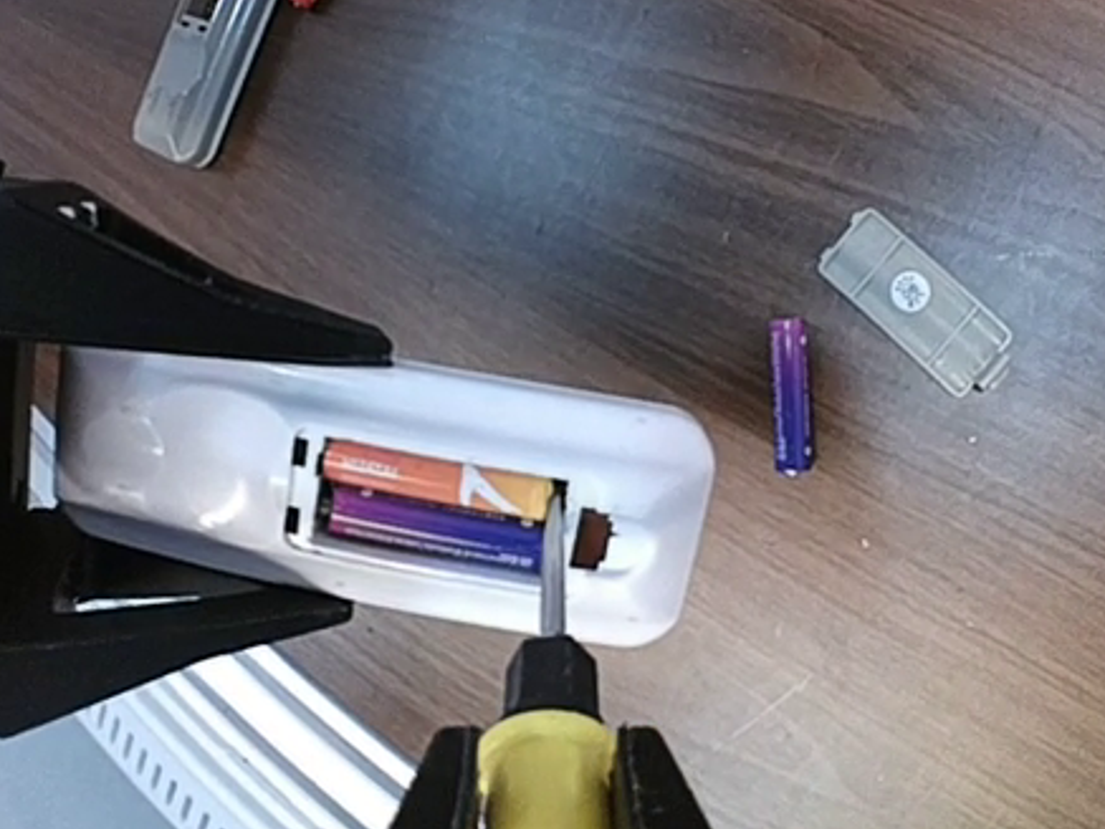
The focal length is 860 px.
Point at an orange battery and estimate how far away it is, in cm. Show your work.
Position in the image: (360, 466)
Edges: (325, 459), (546, 501)
Apparent span = √((546 − 325)² + (501 − 459)²) = 225 px
Real span ≈ 4.1 cm
Distance from the camera = focal length × real span / apparent span = 860 × 4.1 / 225 = 15.7 cm
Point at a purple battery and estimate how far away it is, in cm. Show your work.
Position in the image: (787, 334)
Edges: (789, 319), (795, 473)
Apparent span = √((795 − 789)² + (473 − 319)²) = 154 px
Real span ≈ 4.3 cm
Distance from the camera = focal length × real span / apparent span = 860 × 4.3 / 154 = 24.0 cm
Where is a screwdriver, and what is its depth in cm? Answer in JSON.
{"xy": [547, 756], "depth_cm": 8.2}
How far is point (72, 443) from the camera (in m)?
0.15
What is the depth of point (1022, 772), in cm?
19.8
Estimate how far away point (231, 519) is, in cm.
15.2
